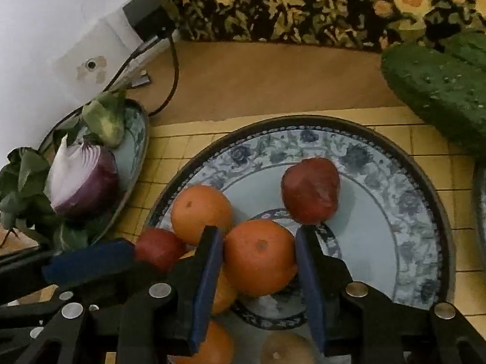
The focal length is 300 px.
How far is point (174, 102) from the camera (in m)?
0.280
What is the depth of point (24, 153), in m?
0.186
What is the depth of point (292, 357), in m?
0.101
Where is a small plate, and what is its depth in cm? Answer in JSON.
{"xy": [389, 231], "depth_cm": 13.3}
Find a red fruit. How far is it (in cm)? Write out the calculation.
Location: (309, 183)
Edge pixels: (281, 190), (338, 190)
Apparent size = 338 - 281 = 57 px
Actual size ~ 2.7 cm
Depth = focal length * actual size / apparent size = 300 * 2.7 / 57 = 14.2 cm
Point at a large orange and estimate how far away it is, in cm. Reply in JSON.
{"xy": [261, 266], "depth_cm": 11.4}
